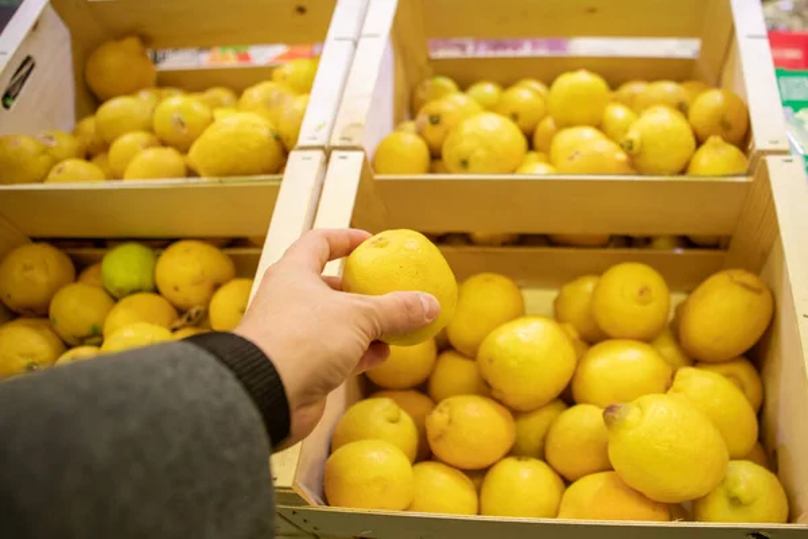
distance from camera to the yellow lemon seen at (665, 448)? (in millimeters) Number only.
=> 627
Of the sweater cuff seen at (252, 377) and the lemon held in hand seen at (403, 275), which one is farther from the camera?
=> lemon held in hand
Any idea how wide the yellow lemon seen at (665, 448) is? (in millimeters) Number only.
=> 75
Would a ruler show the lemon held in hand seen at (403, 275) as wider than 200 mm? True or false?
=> False
